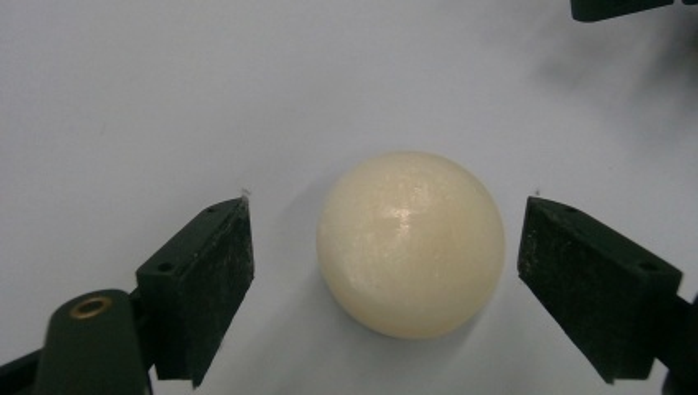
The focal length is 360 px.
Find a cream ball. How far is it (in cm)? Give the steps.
Location: (412, 242)
Opposite edges: (316, 245), (504, 245)
Span in pixels = 504 - 316 = 188 px
Actual span ~ 6.4 cm
Distance = focal length * actual span / span in pixels = 360 * 6.4 / 188 = 12.3 cm
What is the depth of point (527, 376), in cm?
12.9
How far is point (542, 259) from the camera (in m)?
0.088
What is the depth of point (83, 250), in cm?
15.4
